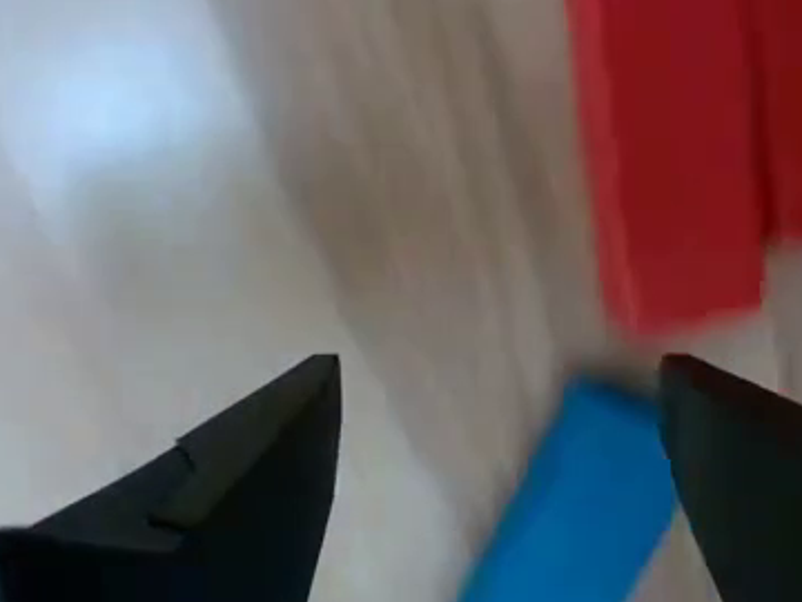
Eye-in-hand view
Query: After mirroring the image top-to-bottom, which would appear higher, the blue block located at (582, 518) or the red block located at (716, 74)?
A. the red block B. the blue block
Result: B.
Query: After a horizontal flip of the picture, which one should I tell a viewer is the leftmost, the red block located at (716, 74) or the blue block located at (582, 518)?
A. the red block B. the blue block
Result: A.
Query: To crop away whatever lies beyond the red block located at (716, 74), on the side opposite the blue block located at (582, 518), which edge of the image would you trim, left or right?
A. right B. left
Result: A.
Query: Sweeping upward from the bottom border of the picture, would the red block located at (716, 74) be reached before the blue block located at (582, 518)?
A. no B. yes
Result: A.
